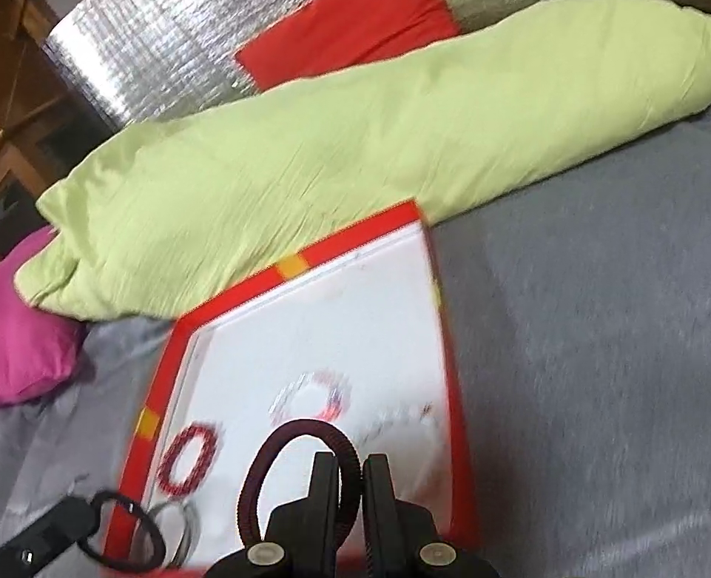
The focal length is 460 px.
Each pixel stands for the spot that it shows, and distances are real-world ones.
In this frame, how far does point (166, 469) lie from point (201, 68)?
875mm

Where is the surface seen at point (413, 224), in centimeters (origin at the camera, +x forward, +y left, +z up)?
(36.9, -4.8, 5.3)

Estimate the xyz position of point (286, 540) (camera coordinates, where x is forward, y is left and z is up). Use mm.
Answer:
(83, 14, -52)

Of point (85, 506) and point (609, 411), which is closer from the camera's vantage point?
point (85, 506)

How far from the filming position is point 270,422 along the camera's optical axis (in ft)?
0.974

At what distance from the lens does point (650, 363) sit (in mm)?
190

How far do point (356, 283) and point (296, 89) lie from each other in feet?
0.779

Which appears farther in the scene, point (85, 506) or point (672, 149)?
point (672, 149)

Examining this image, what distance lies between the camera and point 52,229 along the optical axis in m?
0.692

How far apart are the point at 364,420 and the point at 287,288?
0.190m

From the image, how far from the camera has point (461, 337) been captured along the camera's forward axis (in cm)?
26.9

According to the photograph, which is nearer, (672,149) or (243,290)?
(672,149)

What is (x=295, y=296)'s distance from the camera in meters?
0.400

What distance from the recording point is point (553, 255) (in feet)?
0.915

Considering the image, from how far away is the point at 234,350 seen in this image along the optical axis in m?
0.391

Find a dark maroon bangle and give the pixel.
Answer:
(263, 476)

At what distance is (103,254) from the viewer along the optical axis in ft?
1.495

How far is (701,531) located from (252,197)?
1.352 feet
